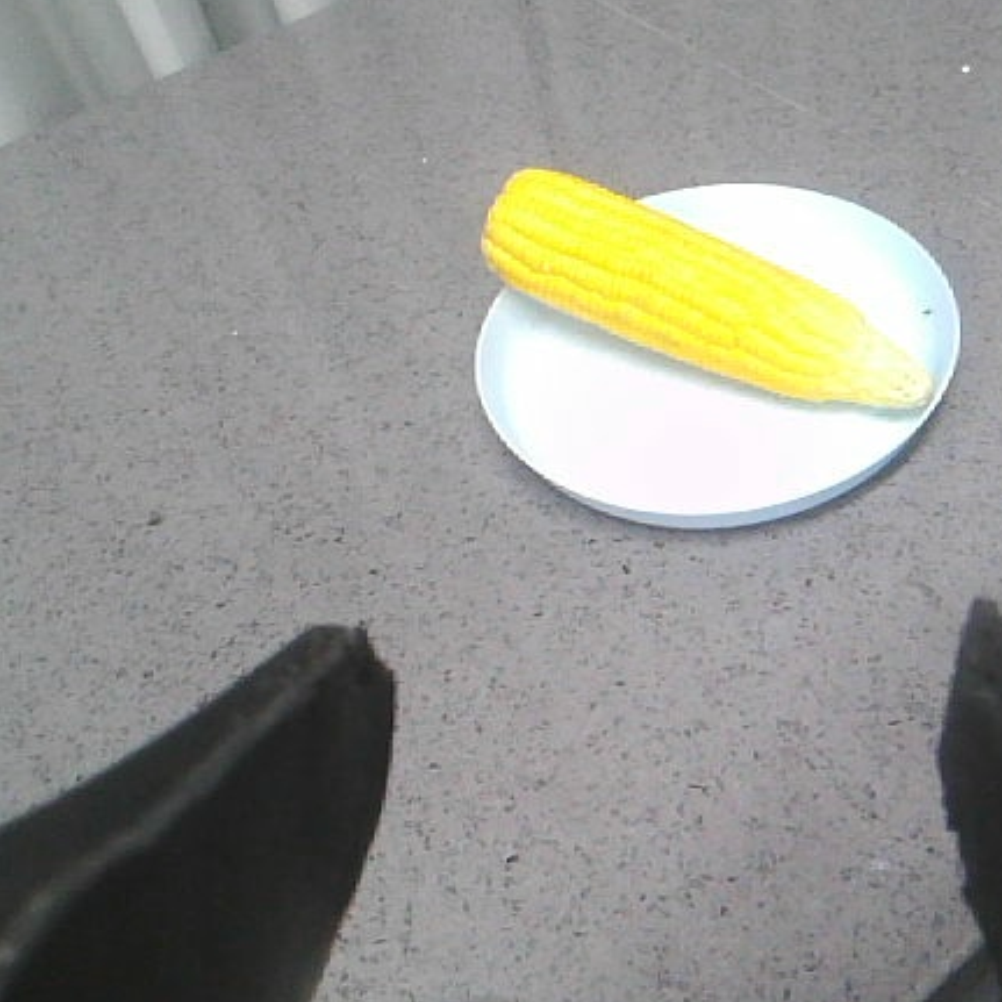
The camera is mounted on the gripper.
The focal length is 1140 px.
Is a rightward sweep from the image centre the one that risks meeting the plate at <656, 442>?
yes
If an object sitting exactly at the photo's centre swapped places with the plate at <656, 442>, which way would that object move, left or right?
right
